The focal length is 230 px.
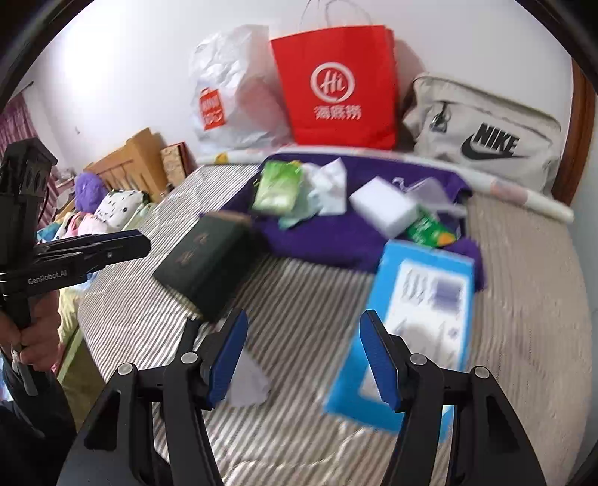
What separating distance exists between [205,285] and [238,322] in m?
0.135

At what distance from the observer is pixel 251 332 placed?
232 millimetres

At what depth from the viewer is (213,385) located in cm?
6.5

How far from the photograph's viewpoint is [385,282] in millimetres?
176

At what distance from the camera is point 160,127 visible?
72.7cm

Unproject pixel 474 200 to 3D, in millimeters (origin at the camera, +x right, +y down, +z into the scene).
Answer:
(288, -91, 301)

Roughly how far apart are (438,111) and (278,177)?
1.033ft

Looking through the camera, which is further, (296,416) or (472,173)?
(472,173)

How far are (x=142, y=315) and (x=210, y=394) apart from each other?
0.967 ft

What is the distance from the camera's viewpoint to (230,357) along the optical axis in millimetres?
86

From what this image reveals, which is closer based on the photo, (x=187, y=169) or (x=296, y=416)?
(x=296, y=416)

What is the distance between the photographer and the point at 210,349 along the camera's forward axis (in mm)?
80

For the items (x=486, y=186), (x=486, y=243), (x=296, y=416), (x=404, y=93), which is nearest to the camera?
(x=296, y=416)

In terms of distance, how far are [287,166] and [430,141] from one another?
265 mm

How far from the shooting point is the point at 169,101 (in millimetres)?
615

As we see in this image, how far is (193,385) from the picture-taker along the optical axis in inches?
2.46

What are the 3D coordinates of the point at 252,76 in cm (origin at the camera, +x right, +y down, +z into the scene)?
(-10.9, -37.8, 37.3)

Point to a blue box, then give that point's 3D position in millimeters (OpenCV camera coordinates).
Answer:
(418,310), at (85, 42, 153)
